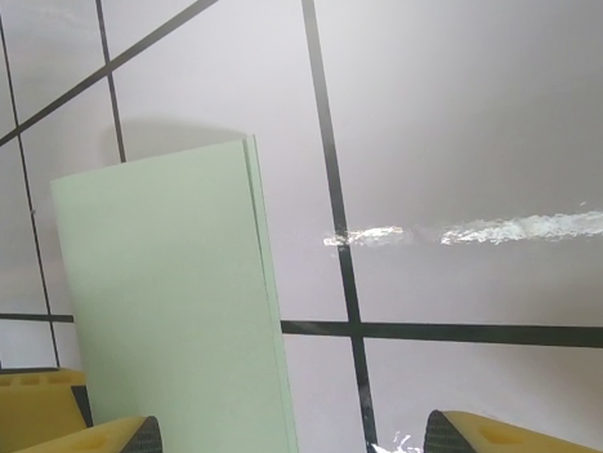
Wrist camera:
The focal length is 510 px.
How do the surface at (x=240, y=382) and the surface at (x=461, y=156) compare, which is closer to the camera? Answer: the surface at (x=461, y=156)
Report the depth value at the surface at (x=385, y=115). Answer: 0.120 m
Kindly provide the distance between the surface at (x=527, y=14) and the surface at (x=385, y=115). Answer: 0.035 m
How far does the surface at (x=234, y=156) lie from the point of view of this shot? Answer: 0.154 m
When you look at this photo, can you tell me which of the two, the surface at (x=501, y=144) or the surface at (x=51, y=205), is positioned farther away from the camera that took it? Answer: the surface at (x=51, y=205)
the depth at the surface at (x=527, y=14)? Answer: 0.098 m
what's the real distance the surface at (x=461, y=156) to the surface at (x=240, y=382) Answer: 0.098 m
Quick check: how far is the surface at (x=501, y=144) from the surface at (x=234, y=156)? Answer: 0.079 m
